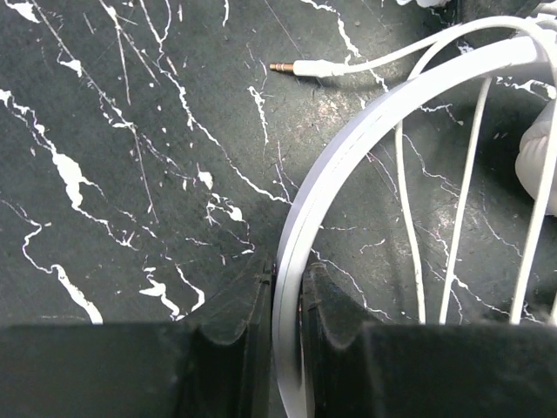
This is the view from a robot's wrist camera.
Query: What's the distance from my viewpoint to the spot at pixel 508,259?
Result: ~174 millimeters.
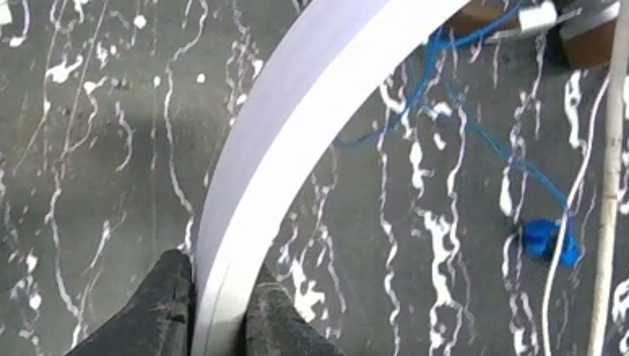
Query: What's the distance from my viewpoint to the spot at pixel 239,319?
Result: ~108 millimeters.
